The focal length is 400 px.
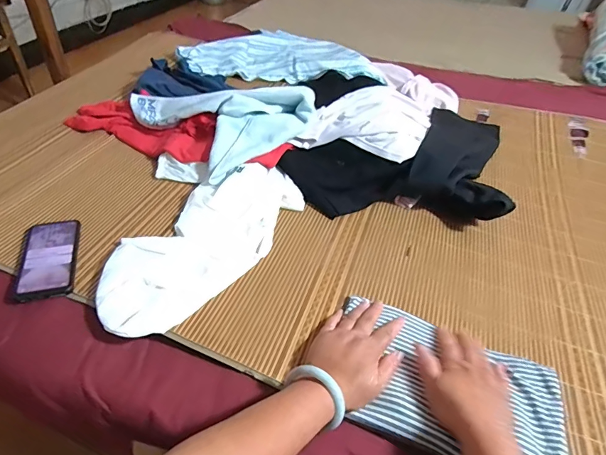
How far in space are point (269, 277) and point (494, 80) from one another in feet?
3.69

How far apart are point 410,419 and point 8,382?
1.667 ft

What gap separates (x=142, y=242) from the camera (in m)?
0.61

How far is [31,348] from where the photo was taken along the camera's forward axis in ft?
1.64

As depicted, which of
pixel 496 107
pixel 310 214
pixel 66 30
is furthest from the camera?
pixel 66 30

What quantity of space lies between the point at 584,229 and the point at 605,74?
0.73m

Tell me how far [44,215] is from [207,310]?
0.36 metres

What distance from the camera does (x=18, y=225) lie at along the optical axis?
623 mm

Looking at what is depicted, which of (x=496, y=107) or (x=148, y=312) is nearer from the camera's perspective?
(x=148, y=312)

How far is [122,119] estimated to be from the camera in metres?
0.86

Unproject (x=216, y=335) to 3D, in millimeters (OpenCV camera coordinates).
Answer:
(-118, 145, 526)

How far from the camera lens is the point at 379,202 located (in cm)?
77.9

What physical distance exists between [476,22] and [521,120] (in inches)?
29.14

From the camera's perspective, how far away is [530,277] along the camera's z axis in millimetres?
699

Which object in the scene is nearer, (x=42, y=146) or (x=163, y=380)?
(x=163, y=380)

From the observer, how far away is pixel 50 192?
0.69 metres

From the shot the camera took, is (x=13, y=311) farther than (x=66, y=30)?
No

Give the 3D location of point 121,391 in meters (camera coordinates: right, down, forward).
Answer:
(-0.222, 0.199, 0.465)

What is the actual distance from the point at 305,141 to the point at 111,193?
1.283ft

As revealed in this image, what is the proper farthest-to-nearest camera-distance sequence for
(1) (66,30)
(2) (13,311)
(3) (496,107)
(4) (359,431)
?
(1) (66,30), (3) (496,107), (2) (13,311), (4) (359,431)

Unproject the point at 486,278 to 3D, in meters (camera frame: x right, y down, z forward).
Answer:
(0.294, 0.083, 0.680)

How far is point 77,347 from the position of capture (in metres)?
0.49

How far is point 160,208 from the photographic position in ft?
2.29
